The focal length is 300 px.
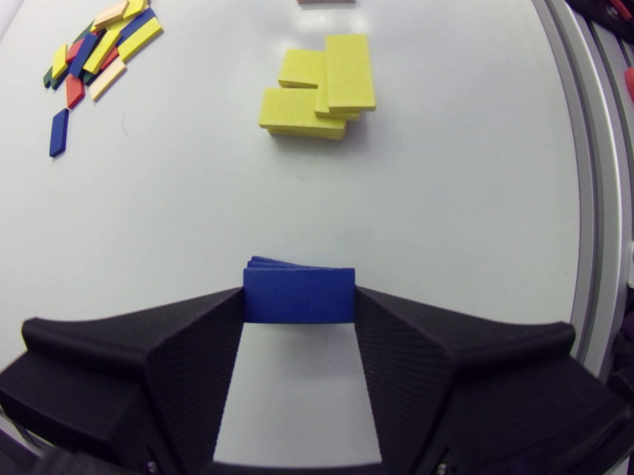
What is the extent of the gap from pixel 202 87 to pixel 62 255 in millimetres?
173

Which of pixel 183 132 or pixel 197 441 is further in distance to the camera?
pixel 183 132

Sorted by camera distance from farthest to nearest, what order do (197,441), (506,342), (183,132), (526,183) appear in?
(183,132)
(526,183)
(197,441)
(506,342)

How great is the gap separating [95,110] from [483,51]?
292mm

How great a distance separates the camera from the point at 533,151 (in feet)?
0.464

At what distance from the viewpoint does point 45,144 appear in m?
0.185

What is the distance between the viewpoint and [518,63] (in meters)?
0.143

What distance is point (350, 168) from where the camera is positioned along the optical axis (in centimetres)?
15.4

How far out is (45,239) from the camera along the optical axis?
0.180 m

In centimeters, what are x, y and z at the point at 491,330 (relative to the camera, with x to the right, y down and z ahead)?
(4.3, 2.4, 6.3)

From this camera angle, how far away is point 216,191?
0.161 meters

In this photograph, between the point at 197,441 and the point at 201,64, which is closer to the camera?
the point at 197,441

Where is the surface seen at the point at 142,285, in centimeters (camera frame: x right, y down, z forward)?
(-10.9, 3.3, 16.5)

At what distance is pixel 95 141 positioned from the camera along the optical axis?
0.175 meters

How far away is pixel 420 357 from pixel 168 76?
217 millimetres

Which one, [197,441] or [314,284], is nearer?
[197,441]

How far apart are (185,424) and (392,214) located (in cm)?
12.9

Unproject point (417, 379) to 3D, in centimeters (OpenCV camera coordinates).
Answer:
(2.5, 3.6, 6.7)

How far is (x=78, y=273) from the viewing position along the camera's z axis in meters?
0.173

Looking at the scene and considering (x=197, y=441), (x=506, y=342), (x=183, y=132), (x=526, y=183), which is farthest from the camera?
(x=183, y=132)

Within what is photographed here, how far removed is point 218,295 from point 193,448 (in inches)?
2.46

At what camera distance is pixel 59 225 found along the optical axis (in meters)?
0.177

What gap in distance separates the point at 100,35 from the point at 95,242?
199 millimetres
